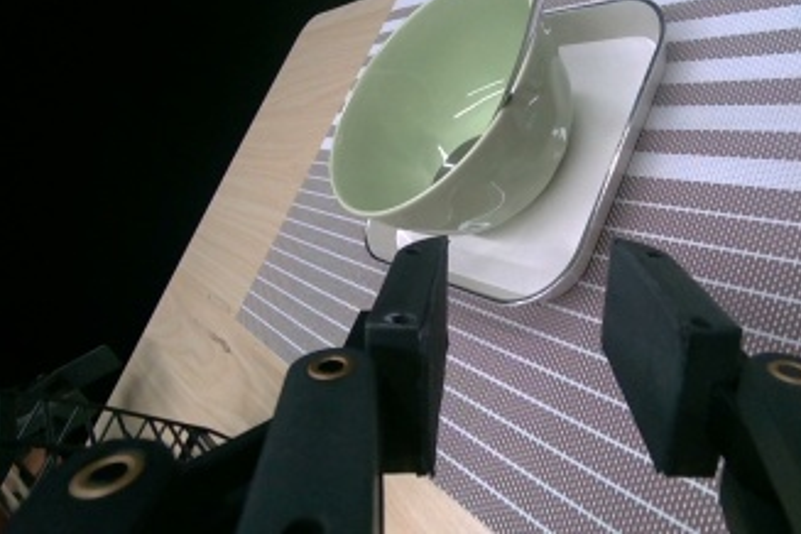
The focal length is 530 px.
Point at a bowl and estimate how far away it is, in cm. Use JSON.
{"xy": [447, 148], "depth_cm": 29.0}
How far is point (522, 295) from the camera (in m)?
0.234
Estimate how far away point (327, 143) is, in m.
0.438
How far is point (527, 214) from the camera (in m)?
0.252
